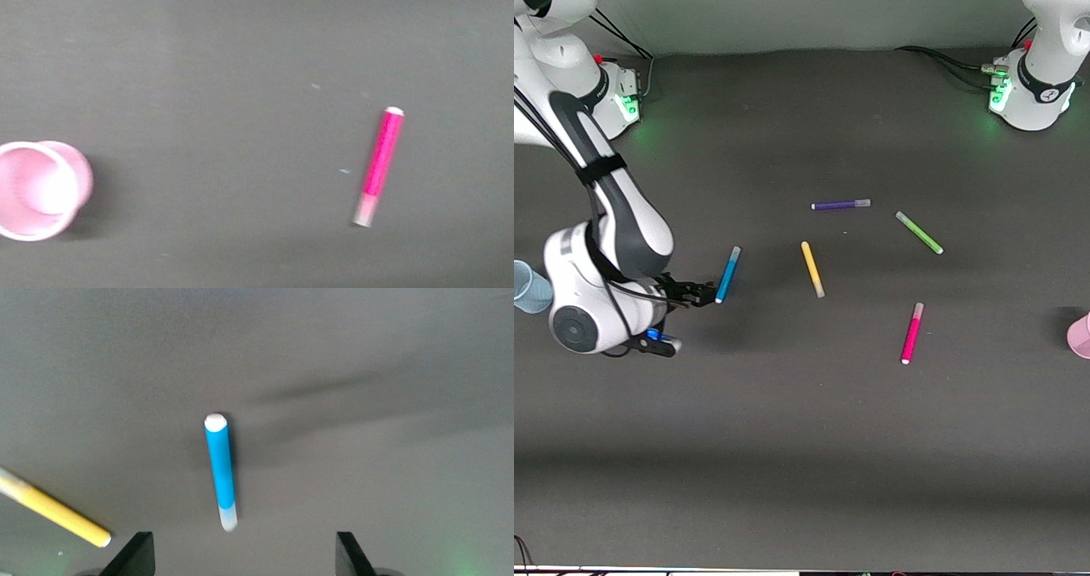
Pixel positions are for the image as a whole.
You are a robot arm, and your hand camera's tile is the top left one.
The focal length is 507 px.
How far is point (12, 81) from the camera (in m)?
0.524
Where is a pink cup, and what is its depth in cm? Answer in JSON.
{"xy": [30, 189], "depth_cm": 53.9}
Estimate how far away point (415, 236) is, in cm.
57.6
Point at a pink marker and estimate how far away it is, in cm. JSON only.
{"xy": [378, 167], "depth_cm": 54.9}
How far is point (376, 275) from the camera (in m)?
0.582
